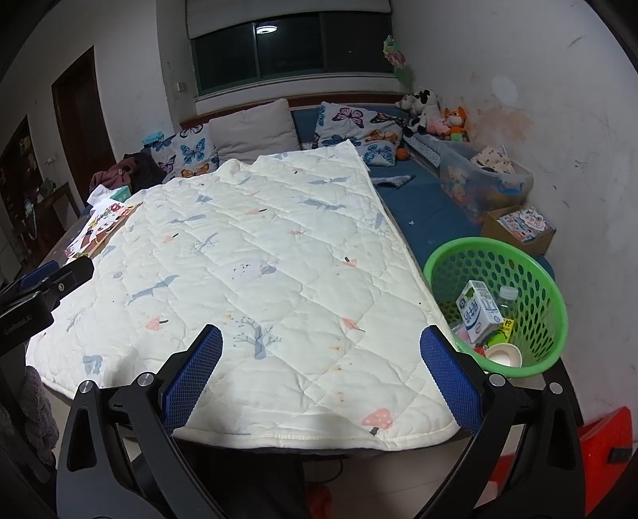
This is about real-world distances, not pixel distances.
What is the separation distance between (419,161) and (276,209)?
1.330m

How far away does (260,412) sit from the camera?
17.7cm

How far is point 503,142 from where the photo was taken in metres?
0.844

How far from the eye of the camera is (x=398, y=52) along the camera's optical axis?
128.0 cm

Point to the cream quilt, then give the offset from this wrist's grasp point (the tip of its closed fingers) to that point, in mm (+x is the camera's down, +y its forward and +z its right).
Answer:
(255,256), offset (-38, 216, -96)

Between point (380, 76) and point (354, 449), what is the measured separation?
265.0cm

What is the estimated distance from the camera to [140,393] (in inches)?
1.94

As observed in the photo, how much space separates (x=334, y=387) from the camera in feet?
0.641

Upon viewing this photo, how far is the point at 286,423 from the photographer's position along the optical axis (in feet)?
0.553

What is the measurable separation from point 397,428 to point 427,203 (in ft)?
3.361

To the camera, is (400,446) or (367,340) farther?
(367,340)

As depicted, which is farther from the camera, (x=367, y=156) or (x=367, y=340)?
(x=367, y=156)

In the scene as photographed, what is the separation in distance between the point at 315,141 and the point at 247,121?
1.632 ft

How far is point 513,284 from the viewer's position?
36.6cm

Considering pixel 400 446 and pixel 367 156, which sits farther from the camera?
pixel 367 156

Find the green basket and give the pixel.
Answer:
(546, 280)

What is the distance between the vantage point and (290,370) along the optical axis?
21.0 centimetres

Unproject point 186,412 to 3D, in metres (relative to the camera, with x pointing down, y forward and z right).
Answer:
(0.052, 0.061, -0.045)

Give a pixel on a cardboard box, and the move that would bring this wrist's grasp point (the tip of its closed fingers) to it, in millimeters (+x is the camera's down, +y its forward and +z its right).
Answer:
[518, 228], offset (-146, 570, 741)

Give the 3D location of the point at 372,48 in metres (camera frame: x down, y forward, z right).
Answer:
(-2.103, 1.772, 0.511)

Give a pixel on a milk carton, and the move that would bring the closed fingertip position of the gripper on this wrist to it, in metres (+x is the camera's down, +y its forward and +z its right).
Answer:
(481, 311), offset (0.059, 0.228, 0.278)

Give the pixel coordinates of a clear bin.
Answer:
[483, 180]
